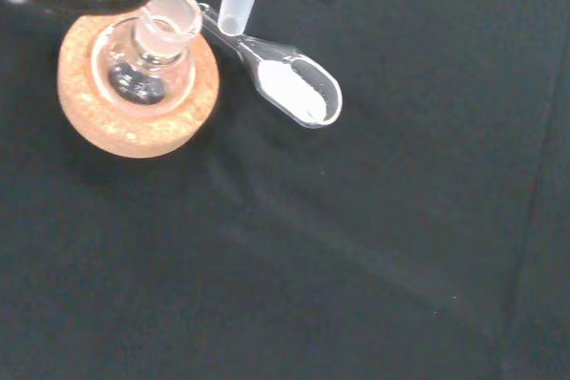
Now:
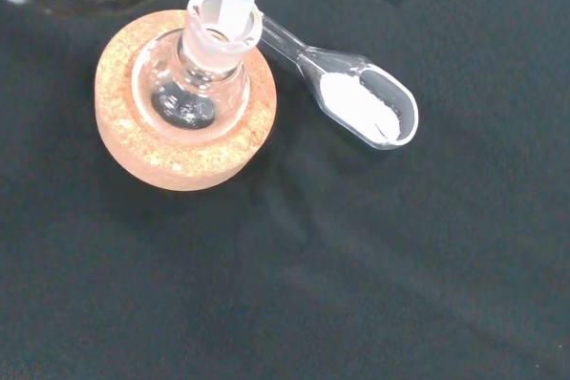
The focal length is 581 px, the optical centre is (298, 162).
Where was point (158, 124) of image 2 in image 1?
[114, 99]
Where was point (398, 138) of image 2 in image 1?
[324, 119]
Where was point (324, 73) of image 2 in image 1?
[261, 61]
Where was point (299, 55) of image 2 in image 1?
[239, 44]
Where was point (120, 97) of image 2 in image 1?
[81, 74]
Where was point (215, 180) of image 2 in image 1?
[164, 149]
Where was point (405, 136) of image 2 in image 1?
[330, 117]
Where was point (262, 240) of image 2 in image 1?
[204, 201]
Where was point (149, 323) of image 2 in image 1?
[105, 268]
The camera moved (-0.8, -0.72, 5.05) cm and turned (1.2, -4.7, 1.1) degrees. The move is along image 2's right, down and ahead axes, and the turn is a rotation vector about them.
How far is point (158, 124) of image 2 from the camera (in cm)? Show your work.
Match in image 1: (114, 99)
Lens distortion: small
Corrected for the turn = (114, 99) rotated by (-1.2, 4.7, -1.1) degrees = (165, 116)
Shift in y = 116 - 124 = -8 px, too small to triangulate
Depth ~ 24.8 cm
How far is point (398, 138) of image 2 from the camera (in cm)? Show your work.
Match in image 1: (324, 119)
Lens distortion: small
Corrected for the turn = (324, 119) rotated by (-1.2, 4.7, -1.1) degrees = (371, 130)
Shift in x = 371 - 398 = -27 px
Pixels from centre = 371 - 298 = 73 px
Depth = (focal length * move right - pixels from centre * move ahead) / shift = (581 * (-0.8) - 73 * 5.05) / (-27) = (-464.8 - 368.65) / (-27) = -833.45 / (-27) = 30.9 cm
